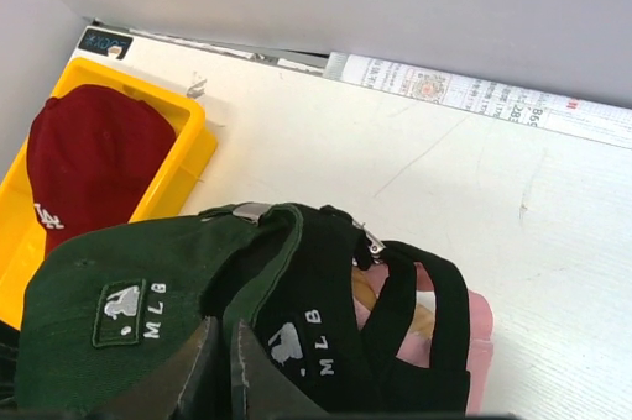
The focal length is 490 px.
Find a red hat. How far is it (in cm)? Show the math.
Position in the image: (100, 143)
Edges: (29, 182), (171, 127)
Size in pixels = sqrt((171 - 29)^2 + (182 - 127)^2) = 152 px
Real size ≈ 16.9 cm
Distance = focal length * real size / size in pixels = 490 * 16.9 / 152 = 54.5 cm
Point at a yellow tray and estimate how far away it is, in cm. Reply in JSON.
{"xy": [4, 252], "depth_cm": 64.7}
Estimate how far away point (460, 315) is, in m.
0.19
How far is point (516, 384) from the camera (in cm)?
35.4
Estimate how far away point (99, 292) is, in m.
0.18
